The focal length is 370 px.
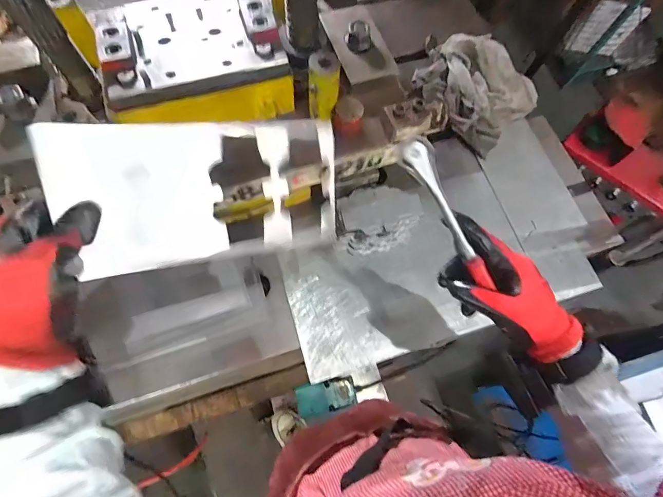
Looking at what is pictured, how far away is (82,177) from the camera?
28.3 centimetres

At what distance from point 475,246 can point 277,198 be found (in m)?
0.205

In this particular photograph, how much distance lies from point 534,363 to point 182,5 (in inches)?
24.30

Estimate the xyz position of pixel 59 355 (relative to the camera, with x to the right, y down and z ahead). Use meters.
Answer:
(-0.193, 0.076, 0.261)

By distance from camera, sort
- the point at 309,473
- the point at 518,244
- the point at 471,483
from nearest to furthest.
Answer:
the point at 471,483, the point at 309,473, the point at 518,244

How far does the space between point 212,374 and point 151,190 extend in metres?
0.328

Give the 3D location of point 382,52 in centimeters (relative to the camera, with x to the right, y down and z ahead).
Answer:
(7.9, -30.6, 57.4)

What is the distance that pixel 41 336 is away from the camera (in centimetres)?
24.7

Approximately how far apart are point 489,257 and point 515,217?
13.02 inches

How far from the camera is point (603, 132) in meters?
0.985

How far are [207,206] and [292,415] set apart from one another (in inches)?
42.73

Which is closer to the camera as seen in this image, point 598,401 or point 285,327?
point 598,401

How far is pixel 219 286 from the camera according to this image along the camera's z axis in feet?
1.765

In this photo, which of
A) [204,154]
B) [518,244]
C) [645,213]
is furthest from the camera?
[645,213]

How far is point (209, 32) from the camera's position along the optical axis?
1.585 ft

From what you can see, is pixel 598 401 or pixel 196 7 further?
pixel 196 7

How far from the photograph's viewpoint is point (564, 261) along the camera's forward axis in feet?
2.030

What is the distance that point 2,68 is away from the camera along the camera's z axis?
19.47 inches

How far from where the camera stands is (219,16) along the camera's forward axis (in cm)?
49.3

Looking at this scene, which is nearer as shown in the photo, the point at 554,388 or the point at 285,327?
the point at 554,388

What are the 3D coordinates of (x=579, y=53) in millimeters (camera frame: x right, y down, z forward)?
(1461, -1153, 2173)

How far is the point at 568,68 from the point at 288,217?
8.828ft

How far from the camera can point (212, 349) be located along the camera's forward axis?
0.542 m
